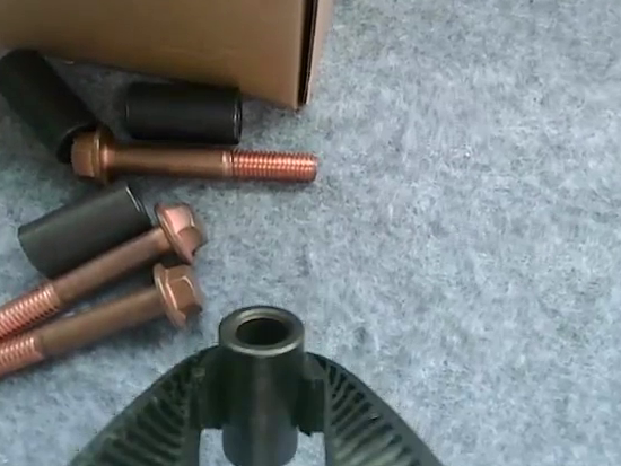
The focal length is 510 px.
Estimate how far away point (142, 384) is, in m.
0.151
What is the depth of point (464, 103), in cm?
17.7
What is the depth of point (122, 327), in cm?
14.8
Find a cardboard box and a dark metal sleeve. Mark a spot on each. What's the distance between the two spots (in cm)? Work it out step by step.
Cardboard box: pixel (260, 45), depth ≈ 14.2 cm
Dark metal sleeve: pixel (28, 84), depth ≈ 15.7 cm
Gap in the image plane ≈ 7.2 cm
Depth gap = 15.7 - 14.2 = 1.5 cm
Distance = √(gap in the image plane² + depth gap²) = √(7.2² + 1.5²) = 7.4 cm
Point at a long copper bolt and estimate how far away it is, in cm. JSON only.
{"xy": [180, 234], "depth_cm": 14.8}
